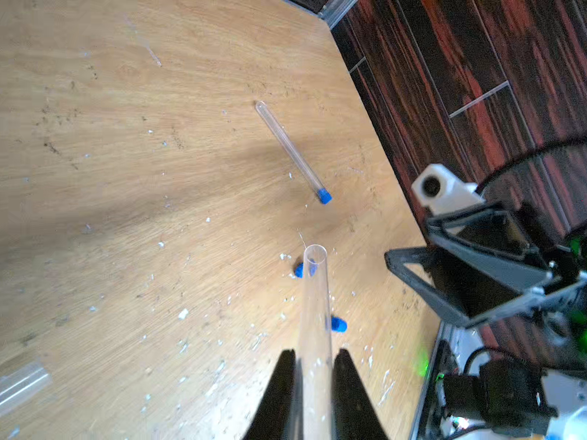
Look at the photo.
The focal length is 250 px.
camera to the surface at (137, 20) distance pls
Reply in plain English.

From the viewpoint of this photo, the surface at (137, 20) is 263 millimeters away.

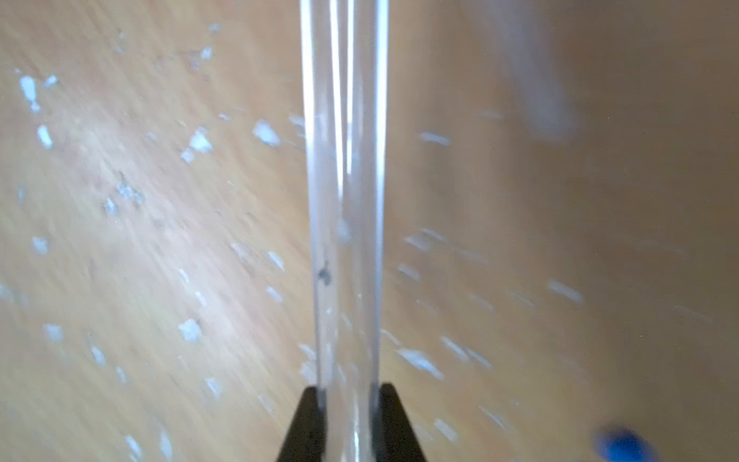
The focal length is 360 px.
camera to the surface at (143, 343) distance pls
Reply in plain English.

From the viewpoint of this photo, the surface at (143, 343) is 151 millimeters away.

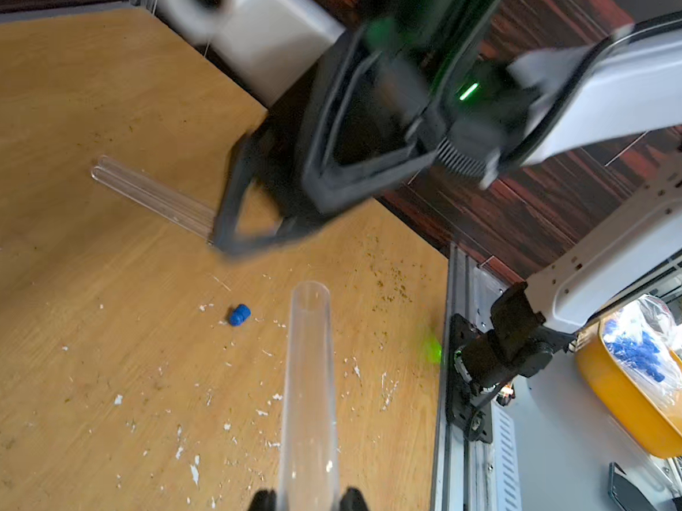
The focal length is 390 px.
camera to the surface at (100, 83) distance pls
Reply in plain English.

From the viewpoint of this photo, the surface at (100, 83) is 503 millimeters away.

